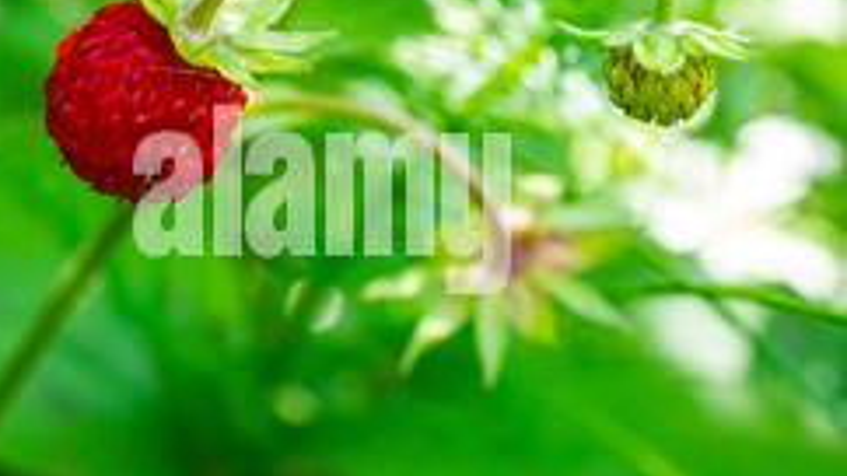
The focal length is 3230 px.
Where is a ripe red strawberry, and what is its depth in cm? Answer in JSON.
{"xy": [138, 106], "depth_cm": 18.3}
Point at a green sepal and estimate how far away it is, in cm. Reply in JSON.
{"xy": [232, 33], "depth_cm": 18.8}
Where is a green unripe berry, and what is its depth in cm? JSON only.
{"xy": [659, 85], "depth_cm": 18.7}
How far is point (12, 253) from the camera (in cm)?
29.7
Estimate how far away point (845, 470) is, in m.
0.304
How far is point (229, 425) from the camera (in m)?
0.290
